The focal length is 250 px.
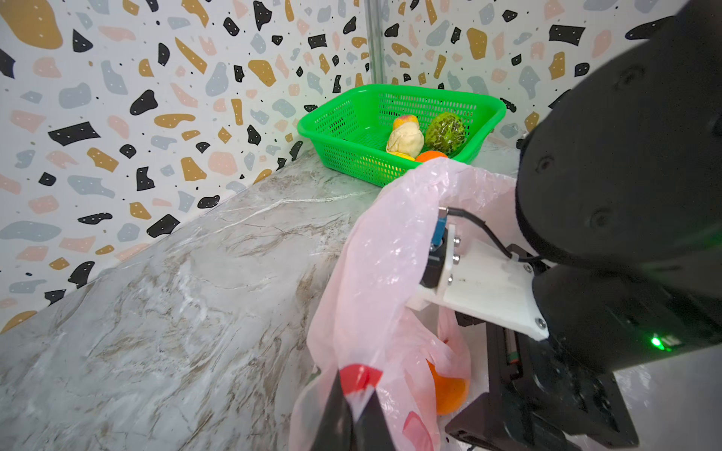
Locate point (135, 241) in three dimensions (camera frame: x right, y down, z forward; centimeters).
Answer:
(-44.9, 0.5, 51.5)

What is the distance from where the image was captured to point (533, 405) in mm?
129

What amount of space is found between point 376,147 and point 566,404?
0.569 meters

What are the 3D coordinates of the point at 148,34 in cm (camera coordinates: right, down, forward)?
(-33.8, -31.1, 41.3)

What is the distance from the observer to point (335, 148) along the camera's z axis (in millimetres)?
502

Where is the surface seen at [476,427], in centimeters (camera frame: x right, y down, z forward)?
(6.8, 10.0, 14.4)

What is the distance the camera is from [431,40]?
0.610 m

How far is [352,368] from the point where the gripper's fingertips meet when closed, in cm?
1.4

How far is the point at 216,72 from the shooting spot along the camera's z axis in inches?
19.53

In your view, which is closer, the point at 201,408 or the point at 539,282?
the point at 539,282

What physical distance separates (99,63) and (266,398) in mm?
525

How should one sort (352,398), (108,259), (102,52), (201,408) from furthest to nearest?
(108,259), (102,52), (201,408), (352,398)

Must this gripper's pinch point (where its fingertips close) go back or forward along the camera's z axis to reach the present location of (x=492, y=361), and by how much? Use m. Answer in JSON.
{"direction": "forward", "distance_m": 0.052}

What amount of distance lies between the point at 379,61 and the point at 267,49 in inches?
12.88

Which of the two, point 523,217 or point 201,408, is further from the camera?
point 201,408

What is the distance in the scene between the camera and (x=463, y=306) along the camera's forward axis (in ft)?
0.458

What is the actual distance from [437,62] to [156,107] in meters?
0.615

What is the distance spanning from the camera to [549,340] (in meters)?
0.137

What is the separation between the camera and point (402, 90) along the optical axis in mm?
594

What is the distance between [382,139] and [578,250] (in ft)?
1.988

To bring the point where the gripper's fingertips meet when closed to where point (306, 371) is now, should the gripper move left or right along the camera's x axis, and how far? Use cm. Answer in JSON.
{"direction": "left", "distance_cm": 5.9}

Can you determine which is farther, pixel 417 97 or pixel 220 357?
pixel 417 97

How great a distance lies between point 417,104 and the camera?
583mm

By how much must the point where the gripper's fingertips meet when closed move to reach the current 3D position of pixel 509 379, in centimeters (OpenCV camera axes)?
(8.1, 1.8, 3.8)

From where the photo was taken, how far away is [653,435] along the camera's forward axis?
0.726 feet

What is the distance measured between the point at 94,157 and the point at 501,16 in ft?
2.566

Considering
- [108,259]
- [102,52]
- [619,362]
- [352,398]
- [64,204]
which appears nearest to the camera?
[352,398]
